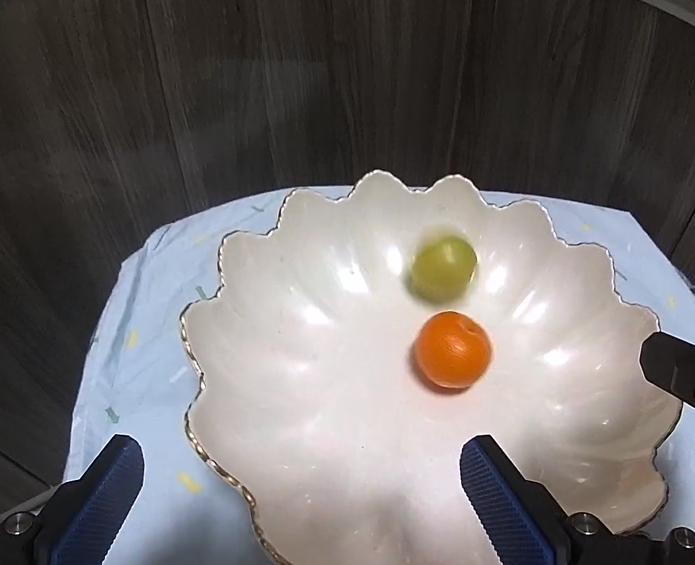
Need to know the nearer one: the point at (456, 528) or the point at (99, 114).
the point at (456, 528)
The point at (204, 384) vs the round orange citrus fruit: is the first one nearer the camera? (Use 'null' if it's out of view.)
yes
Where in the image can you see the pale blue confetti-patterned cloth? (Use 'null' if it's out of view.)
(147, 352)
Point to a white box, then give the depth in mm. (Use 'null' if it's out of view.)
null
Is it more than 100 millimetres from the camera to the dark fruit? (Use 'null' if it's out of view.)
null
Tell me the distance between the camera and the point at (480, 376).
about 229 millimetres
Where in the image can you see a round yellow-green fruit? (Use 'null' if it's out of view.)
(441, 267)
